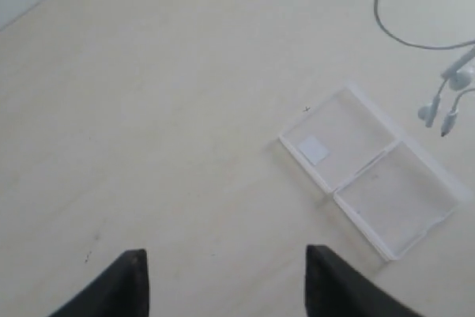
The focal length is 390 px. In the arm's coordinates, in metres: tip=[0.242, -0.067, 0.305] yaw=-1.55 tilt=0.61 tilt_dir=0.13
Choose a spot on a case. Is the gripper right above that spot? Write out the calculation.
Case: at (396, 198)
Going straight down, the gripper lands at: (245, 271)
Error right in the picture ≈ 0.170 m
Error up in the picture ≈ 0.079 m
Picture right, in the arm's axes = (cos(yaw), sin(yaw)) = (cos(-1.55), sin(-1.55)) = (0.021, -1.000)
Picture up, in the arm's axes = (-sin(yaw), cos(yaw)) = (1.000, 0.021)
Move = error right × picture right + error up × picture up = 0.170 × (0.021, -1.000) + 0.079 × (1.000, 0.021) = (0.083, -0.168) m
Target = tip + move = (0.242, -0.067) + (0.083, -0.168) = (0.325, -0.235) m
Length of the move = √(0.083² + (-0.168)²) = 0.187 m
Lined up (within 0.02 m)? 0.187 ≥ 0.02, so no
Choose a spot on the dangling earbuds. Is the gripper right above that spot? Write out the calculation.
Dangling earbuds: at (432, 112)
Going straight down, the gripper lands at: (245, 271)
Error right in the picture ≈ 0.223 m
Error up in the picture ≈ 0.181 m
Picture right, in the arm's axes = (cos(yaw), sin(yaw)) = (cos(-1.55), sin(-1.55)) = (0.021, -1.000)
Picture up, in the arm's axes = (-sin(yaw), cos(yaw)) = (1.000, 0.021)
Move = error right × picture right + error up × picture up = 0.223 × (0.021, -1.000) + 0.181 × (1.000, 0.021) = (0.186, -0.219) m
Target = tip + move = (0.242, -0.067) + (0.186, -0.219) = (0.428, -0.286) m
Length of the move = √(0.186² + (-0.219)²) = 0.287 m
Lined up (within 0.02 m)? 0.287 ≥ 0.02, so no
